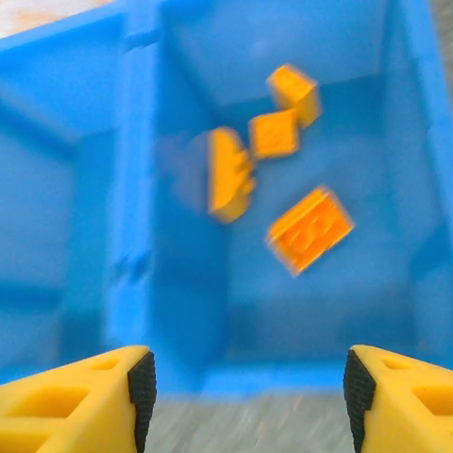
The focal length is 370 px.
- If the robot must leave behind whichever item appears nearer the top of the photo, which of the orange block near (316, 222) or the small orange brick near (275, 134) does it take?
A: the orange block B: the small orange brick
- A
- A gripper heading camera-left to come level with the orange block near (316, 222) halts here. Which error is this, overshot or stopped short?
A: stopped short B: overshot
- B
